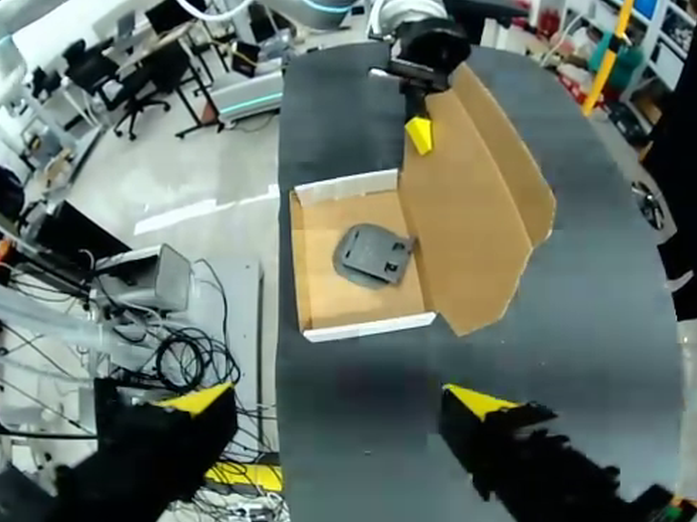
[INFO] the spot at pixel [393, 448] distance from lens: 28.4 centimetres
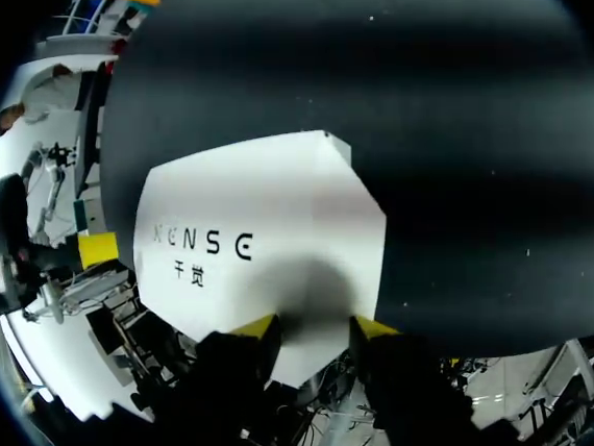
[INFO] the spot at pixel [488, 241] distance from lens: 10.3 centimetres
